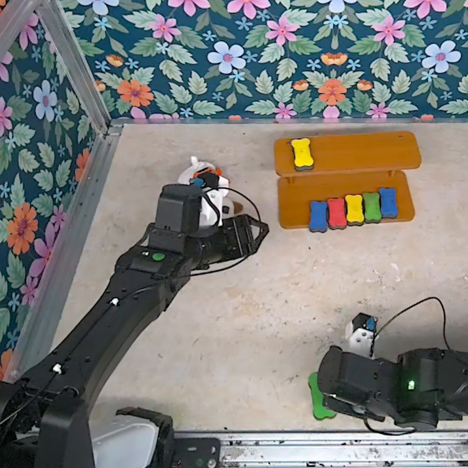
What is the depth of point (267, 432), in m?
0.789
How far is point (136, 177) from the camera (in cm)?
112.9
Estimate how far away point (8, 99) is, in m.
0.909
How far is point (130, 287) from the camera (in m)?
0.564
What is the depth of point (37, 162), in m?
1.012
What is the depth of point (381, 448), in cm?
76.8
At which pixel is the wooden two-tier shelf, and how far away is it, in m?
(364, 180), 1.091 m
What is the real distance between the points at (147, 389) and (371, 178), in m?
0.615
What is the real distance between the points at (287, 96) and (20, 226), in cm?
64.9
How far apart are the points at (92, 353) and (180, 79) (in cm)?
81.0
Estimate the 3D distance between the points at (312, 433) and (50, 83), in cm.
88.5
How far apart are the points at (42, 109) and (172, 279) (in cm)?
62.7
